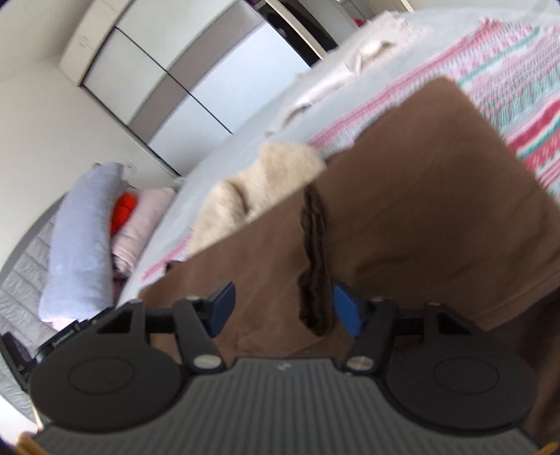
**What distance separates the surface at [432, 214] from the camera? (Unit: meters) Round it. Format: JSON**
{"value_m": 0.14}

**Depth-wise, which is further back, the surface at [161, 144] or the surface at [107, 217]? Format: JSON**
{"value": "surface at [161, 144]"}

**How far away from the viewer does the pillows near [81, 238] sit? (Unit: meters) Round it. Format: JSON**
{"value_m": 0.87}

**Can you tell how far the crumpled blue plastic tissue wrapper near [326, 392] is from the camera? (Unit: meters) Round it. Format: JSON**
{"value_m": null}

